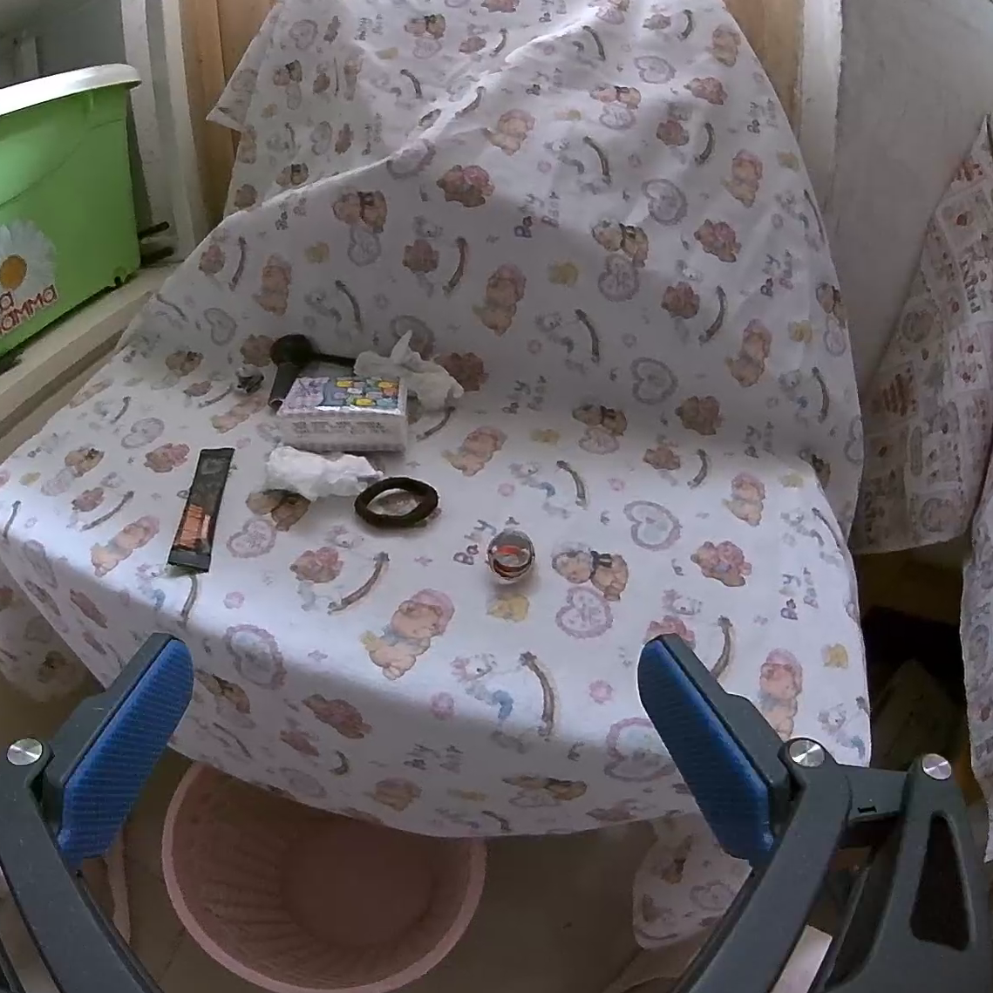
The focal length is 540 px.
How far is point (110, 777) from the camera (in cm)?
6.9
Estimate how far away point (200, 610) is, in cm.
23.5
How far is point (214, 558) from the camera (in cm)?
26.0
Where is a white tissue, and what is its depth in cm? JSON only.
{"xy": [313, 475], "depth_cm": 28.1}
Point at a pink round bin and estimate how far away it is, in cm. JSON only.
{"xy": [313, 904], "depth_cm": 42.5}
